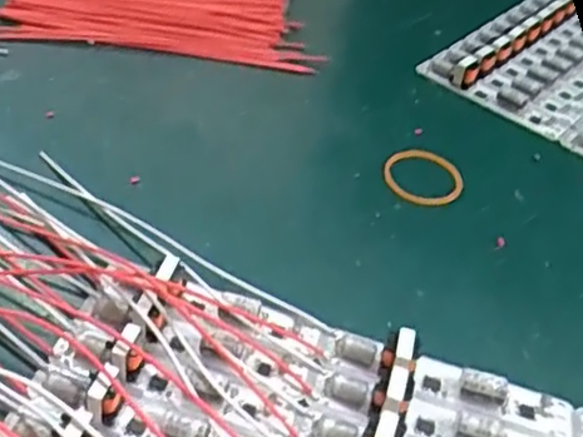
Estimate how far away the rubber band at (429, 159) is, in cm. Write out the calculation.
Edge pixels: (383, 167), (463, 189)
Physical span ≈ 3.4 cm
Span in the image = √((463 - 383)² + (189 - 167)²) = 83 px
Focal length ≈ 730 px
Distance from the camera = focal length · physical span / span in the image = 730 · 3.4 / 83 = 29.9 cm
